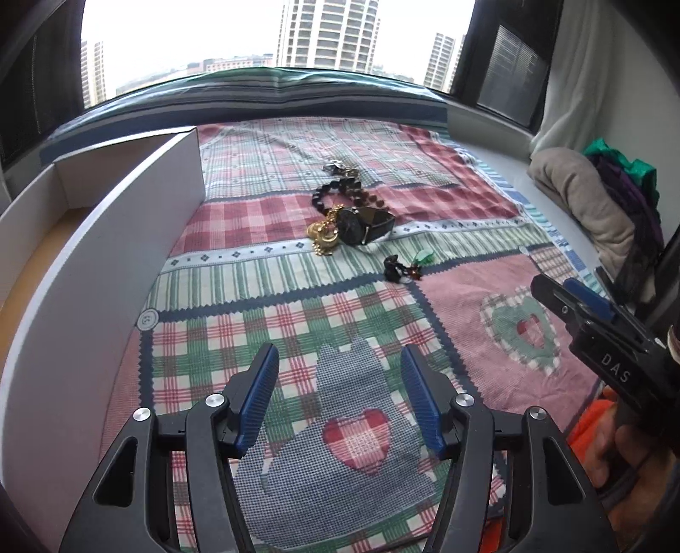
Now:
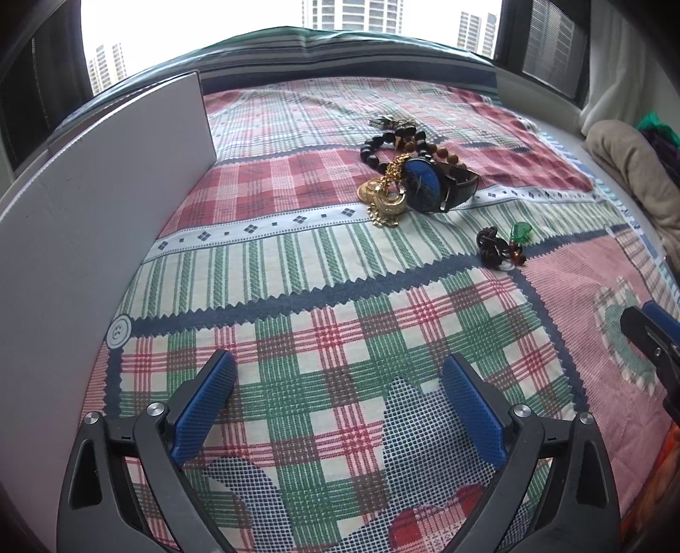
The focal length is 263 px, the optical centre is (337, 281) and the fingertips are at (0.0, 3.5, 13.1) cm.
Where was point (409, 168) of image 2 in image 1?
[341, 215]
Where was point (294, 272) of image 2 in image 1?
[265, 283]
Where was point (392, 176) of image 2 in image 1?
[330, 221]
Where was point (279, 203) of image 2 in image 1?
[254, 237]
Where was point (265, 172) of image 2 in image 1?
[243, 211]
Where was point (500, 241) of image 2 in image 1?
[400, 265]
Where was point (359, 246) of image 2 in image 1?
[305, 267]
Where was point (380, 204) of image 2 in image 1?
[321, 240]
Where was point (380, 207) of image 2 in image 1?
[321, 242]
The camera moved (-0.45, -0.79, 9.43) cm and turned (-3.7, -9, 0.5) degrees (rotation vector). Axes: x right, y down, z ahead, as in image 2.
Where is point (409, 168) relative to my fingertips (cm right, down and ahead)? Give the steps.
In image 1: (341, 215)
Lens distortion: too large to triangulate
Depth: about 16.4 cm
Right of the camera: about 4.9 cm
Down from the camera: about -7.8 cm
From the fingertips = (right, down, depth) - fingertips = (4.9, -7.8, 16.4) - (0.0, 3.5, 13.1) = (4.9, -11.3, 3.3) cm
Between the fingers? no
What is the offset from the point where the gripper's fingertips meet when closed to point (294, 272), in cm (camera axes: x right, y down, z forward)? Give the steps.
In image 1: (265, 283)
Lens distortion: too large to triangulate
Depth: about 14.2 cm
Right of the camera = (x - centre x) * depth / focal length = (294 - 337) * 14.2 / 263 = -2.3 cm
Down from the camera = (y - centre y) * depth / focal length = (272 - 281) * 14.2 / 263 = -0.5 cm
From the fingertips = (right, down, depth) - fingertips = (-2.3, -0.5, 14.2) - (0.0, 3.5, 13.1) = (-2.3, -4.0, 1.1) cm
Between the fingers? no
